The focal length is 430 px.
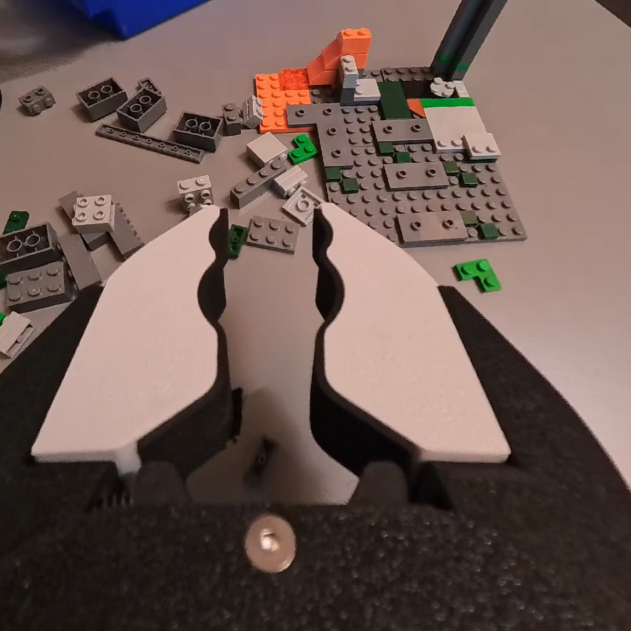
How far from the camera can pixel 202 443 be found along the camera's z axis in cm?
7.6

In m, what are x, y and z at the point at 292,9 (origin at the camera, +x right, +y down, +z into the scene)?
(-0.018, -0.222, 0.277)

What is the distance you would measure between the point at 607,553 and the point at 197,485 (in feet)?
0.457

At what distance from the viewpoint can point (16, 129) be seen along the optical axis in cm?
21.6

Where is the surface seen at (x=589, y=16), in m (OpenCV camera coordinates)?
(0.198, -0.221, 0.304)

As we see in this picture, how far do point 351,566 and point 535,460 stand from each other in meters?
0.032

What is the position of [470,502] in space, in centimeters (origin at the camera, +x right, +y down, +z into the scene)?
(1.9, 2.3, 6.5)

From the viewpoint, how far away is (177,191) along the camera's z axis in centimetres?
21.4

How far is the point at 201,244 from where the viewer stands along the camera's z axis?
0.338 feet

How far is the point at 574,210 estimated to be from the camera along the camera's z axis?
0.238m

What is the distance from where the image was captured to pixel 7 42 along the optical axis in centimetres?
23.8

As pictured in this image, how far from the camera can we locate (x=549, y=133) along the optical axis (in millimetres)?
257

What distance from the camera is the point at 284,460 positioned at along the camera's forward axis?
17.8 centimetres

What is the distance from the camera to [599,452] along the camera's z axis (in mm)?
72
